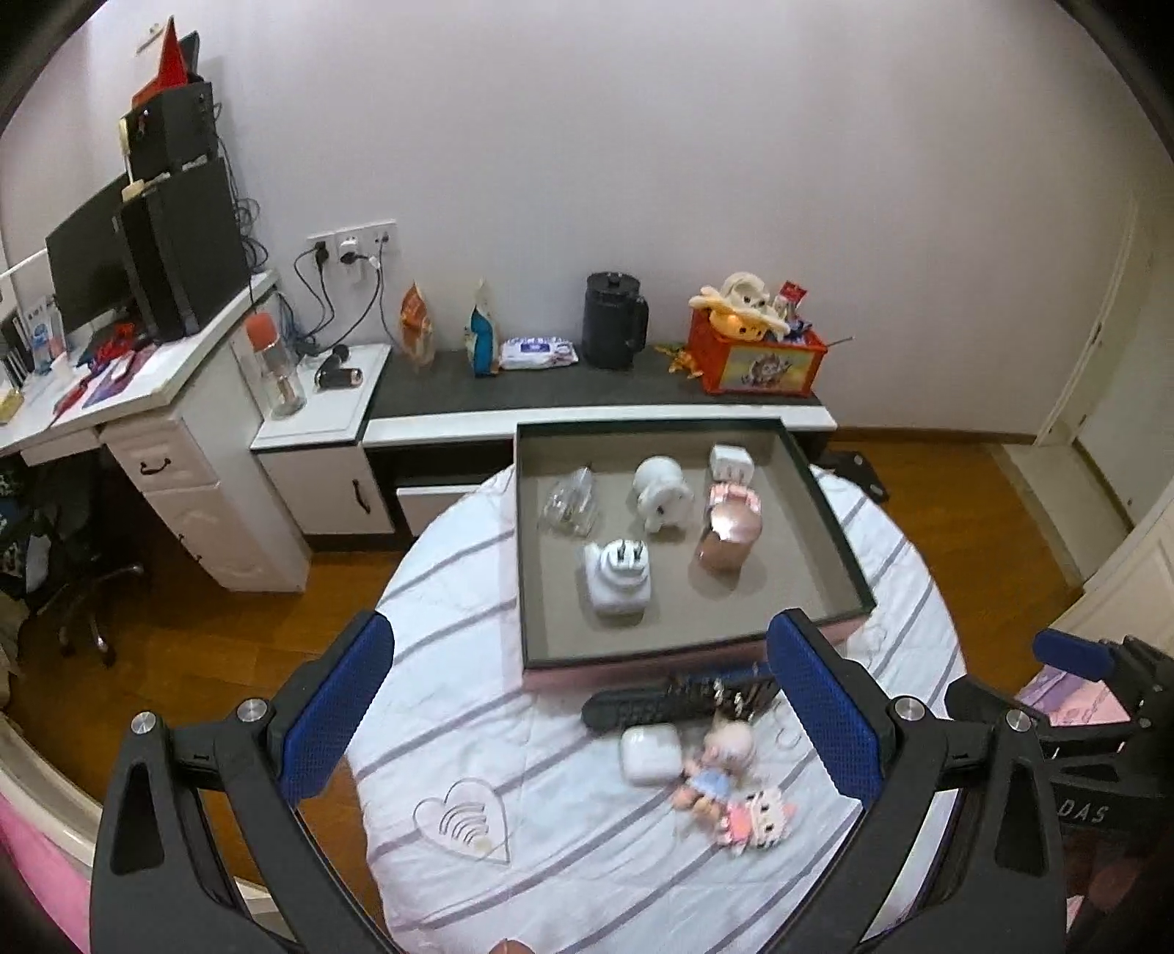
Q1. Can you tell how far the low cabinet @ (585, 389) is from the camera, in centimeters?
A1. 106.7 cm.

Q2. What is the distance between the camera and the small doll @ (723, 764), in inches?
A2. 9.7 in.

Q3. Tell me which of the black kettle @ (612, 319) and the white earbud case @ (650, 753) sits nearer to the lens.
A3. The white earbud case.

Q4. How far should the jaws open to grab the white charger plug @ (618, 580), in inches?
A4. 1.9 in.

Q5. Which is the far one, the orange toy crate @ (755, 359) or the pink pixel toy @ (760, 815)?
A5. The orange toy crate.

